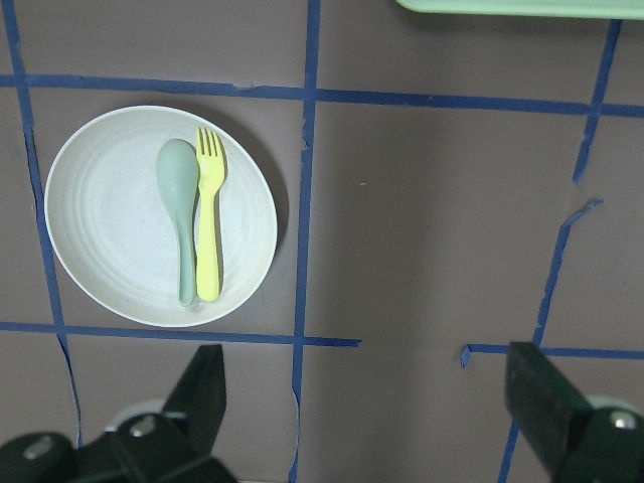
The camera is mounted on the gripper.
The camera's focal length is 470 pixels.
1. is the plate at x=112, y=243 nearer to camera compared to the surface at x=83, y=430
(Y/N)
Y
